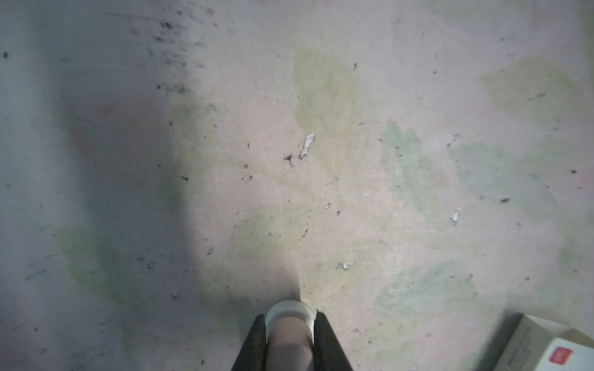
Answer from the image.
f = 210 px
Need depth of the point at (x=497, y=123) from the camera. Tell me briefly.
Looks like 3.5 inches.
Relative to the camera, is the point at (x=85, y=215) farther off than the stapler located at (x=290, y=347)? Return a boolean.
True
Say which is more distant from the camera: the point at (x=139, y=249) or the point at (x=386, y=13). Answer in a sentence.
The point at (x=139, y=249) sits farther back.
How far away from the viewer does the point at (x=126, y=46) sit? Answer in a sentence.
The point at (x=126, y=46) sits about 3.3 inches away.
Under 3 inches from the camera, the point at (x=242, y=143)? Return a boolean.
False
